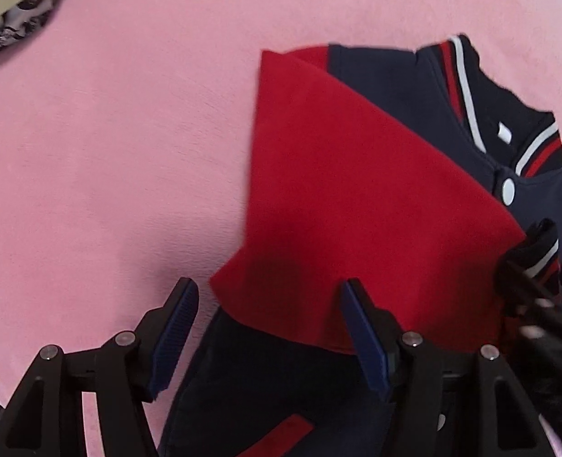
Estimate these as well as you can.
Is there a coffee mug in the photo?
No, there is no coffee mug in view.
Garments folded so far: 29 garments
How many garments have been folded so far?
So far, 29 garments have been folded.
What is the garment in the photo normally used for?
It is normally worn on the upper body for warmth or style.
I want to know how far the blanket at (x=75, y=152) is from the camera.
The camera sees the blanket at (x=75, y=152) at a depth of 16.7 cm.
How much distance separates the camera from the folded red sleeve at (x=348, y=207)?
The z-distance from the camera to the folded red sleeve at (x=348, y=207) is 13.6 cm.
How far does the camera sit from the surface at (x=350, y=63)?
From where the picture was taken, the surface at (x=350, y=63) is about 14.5 cm away.
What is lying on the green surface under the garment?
The surface under the garment is pink, not green, and a dark and red jacket is lying on it.
